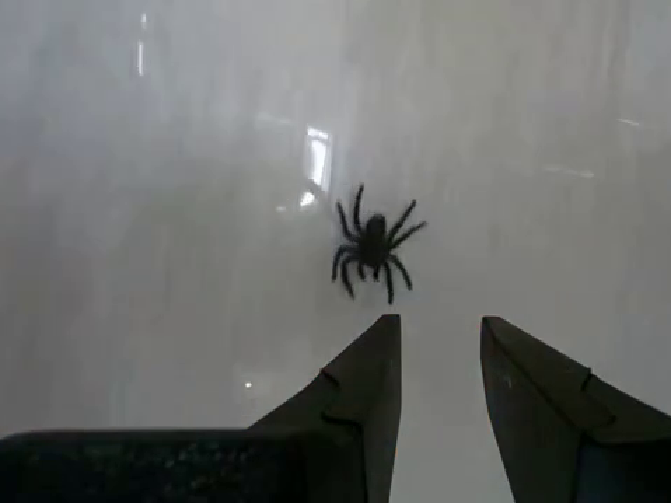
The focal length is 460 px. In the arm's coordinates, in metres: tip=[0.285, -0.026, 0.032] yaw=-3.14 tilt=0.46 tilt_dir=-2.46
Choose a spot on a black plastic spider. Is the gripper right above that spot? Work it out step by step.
Black plastic spider: pixel (371, 245)
Going straight down, the gripper lands at: (389, 308)
Error right in the picture ≈ -0.007 m
Error up in the picture ≈ 0.021 m
Picture right, in the arm's axes = (cos(yaw), sin(yaw)) = (cos(-3.14), sin(-3.14)) = (-1.000, -0.002)
Picture up, in the arm's axes = (-sin(yaw), cos(yaw)) = (0.002, -1.000)
Move = error right * picture right + error up * picture up = -0.007 * (-1.000, -0.002) + 0.021 * (0.002, -1.000) = (0.007, -0.021) m
New position = tip + move = (0.285, -0.026) + (0.007, -0.021) = (0.292, -0.047) m
Length of the move = sqrt(0.007^2 + (-0.021)^2) = 0.022 m
Lined up (within 0.02 m)? 0.022 >= 0.02, so no
